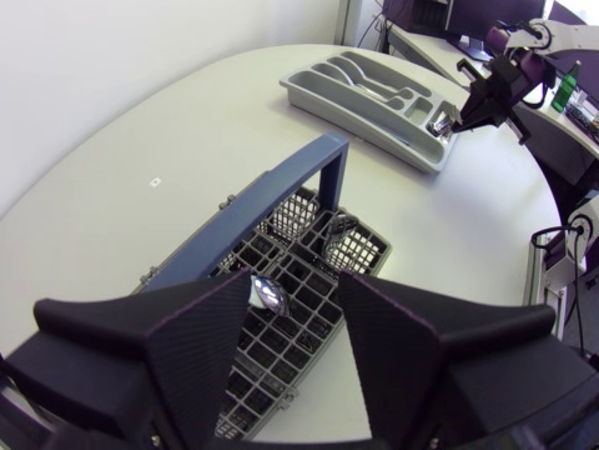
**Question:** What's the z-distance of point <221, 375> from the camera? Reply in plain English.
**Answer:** From where the picture was taken, point <221, 375> is about 7.9cm away.

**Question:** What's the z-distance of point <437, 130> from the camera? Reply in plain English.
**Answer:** From where the picture was taken, point <437, 130> is about 52.4cm away.

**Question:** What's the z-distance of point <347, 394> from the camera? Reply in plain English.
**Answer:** From where the picture was taken, point <347, 394> is about 27.6cm away.

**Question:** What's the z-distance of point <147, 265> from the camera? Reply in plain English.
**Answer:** From where the picture was taken, point <147, 265> is about 34.3cm away.

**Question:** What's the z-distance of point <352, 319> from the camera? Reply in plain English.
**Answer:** From where the picture was taken, point <352, 319> is about 9.4cm away.

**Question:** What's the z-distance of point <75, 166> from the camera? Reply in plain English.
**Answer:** From where the picture was taken, point <75, 166> is about 43.3cm away.

